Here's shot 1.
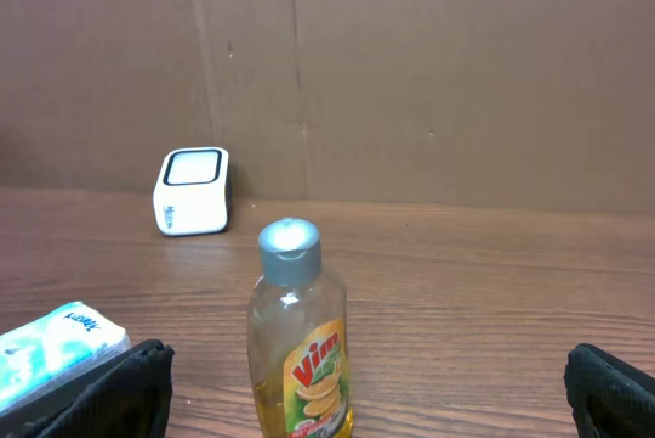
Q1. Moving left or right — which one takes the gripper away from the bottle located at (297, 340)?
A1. right

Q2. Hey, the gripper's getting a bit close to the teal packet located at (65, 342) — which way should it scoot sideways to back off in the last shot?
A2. right

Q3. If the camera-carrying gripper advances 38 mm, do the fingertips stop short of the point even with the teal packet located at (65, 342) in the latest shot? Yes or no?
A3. Yes

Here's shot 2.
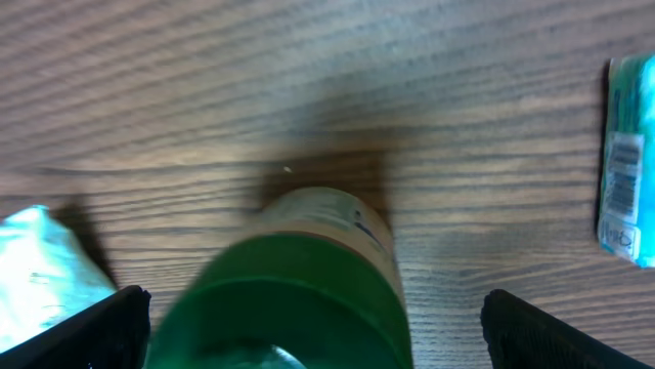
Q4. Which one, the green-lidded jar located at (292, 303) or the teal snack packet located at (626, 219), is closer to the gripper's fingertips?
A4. green-lidded jar

